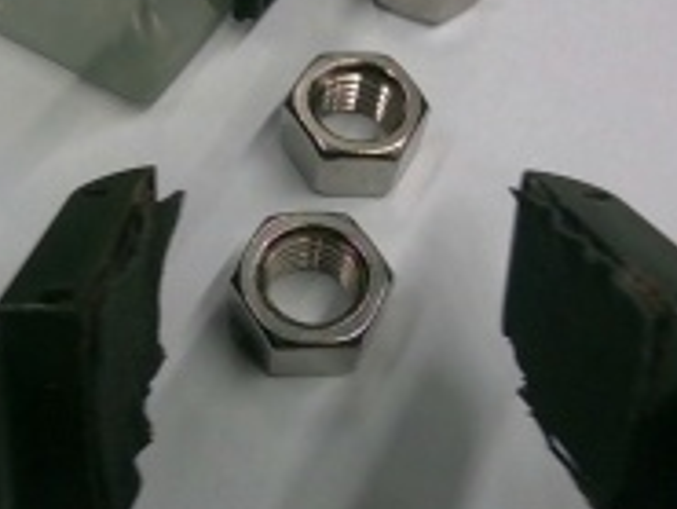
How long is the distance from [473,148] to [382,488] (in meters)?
0.059

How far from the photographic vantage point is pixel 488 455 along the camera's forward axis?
116 millimetres

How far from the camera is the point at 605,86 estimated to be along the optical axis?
0.147 metres

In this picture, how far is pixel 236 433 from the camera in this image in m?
0.113

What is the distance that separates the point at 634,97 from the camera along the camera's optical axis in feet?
0.479

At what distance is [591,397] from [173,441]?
58 mm

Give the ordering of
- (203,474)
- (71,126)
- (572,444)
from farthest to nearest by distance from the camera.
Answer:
(71,126) → (203,474) → (572,444)

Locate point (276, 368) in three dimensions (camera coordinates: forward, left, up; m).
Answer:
(0.114, 0.009, -0.016)

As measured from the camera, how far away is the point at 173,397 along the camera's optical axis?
0.114m

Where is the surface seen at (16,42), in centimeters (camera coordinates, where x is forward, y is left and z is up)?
(13.5, 5.8, 3.8)

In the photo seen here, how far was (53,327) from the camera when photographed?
0.066 metres

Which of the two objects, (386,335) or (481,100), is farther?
(481,100)

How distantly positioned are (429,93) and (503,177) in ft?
0.066

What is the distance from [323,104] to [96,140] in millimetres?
39

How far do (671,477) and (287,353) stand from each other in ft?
0.162

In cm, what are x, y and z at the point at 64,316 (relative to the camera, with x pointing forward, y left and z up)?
(6.6, 2.3, -0.5)

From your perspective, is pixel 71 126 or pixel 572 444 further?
pixel 71 126

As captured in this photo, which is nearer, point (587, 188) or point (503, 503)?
point (587, 188)

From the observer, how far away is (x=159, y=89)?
0.133 metres

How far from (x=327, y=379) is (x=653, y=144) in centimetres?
7.1

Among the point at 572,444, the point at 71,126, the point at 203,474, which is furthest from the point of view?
the point at 71,126

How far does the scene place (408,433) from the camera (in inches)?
4.55

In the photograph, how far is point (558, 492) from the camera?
0.375 feet
